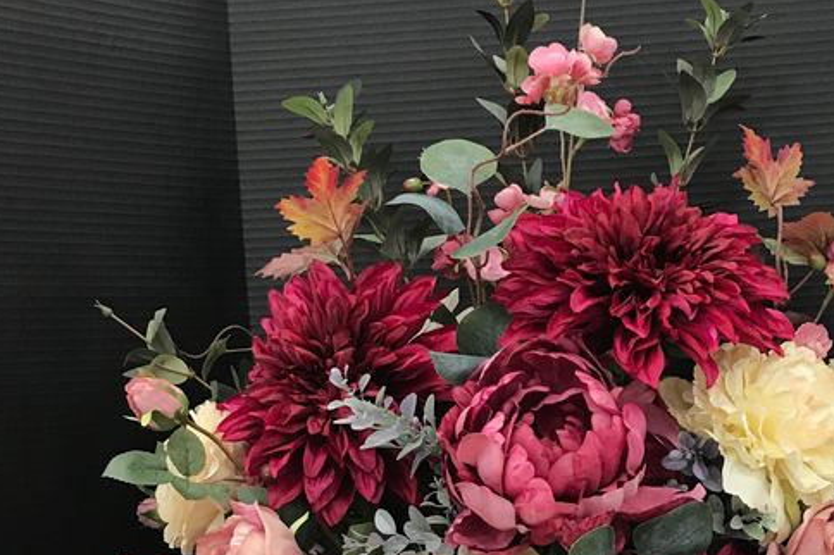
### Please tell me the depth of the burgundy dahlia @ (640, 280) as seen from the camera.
Around 4.3 feet.

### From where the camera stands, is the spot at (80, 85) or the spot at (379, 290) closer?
The spot at (379, 290) is nearer the lens.

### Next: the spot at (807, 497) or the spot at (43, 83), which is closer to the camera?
That would be the spot at (807, 497).

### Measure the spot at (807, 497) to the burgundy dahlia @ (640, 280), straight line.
They're about 0.6 feet apart.

